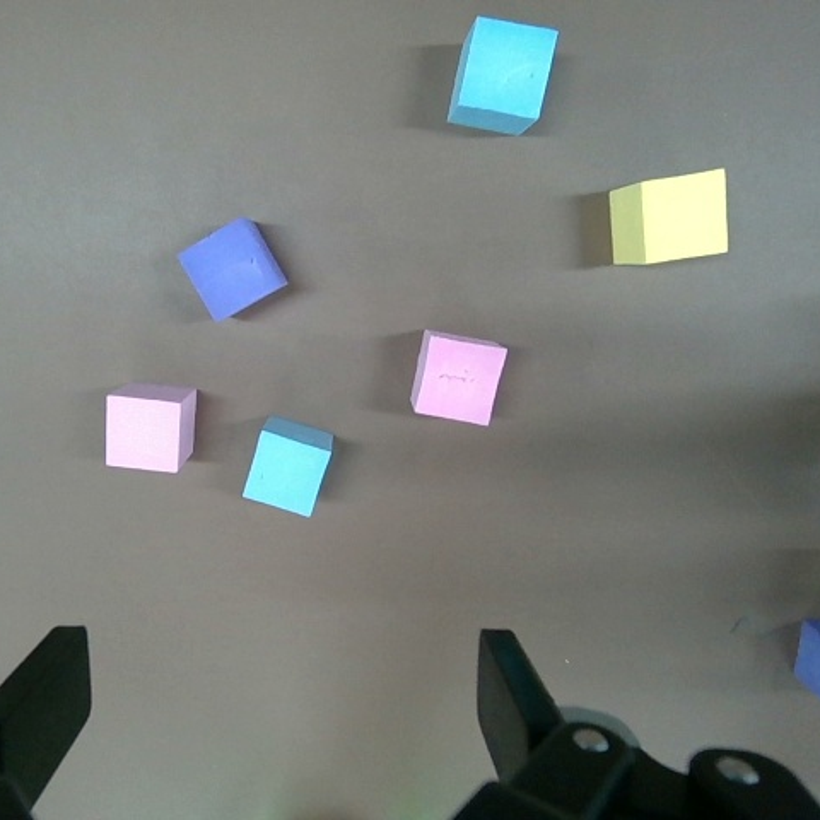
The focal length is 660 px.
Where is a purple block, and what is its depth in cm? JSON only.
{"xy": [234, 272], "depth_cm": 51.2}
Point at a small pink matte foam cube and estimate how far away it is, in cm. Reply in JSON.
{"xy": [458, 374], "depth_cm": 52.2}
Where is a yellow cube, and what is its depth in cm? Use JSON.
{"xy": [670, 217], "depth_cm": 48.7}
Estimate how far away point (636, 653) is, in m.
0.634
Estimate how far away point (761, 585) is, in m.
0.614
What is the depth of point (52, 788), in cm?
69.3
